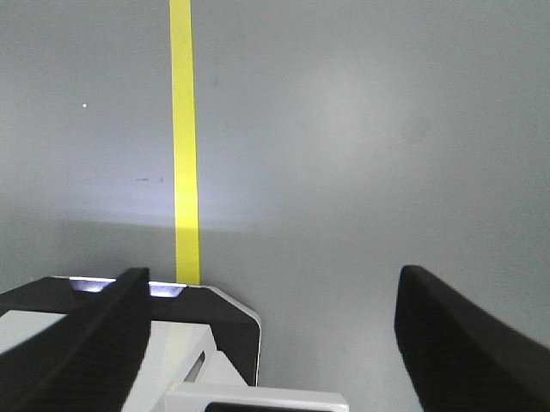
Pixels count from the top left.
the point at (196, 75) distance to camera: 1036 mm.
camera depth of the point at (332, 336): 976 mm.
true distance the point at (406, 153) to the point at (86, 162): 810 mm.
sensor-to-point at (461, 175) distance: 1036 mm.
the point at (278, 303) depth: 987 mm.
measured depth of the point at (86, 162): 1068 mm.
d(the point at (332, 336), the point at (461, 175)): 494 mm.
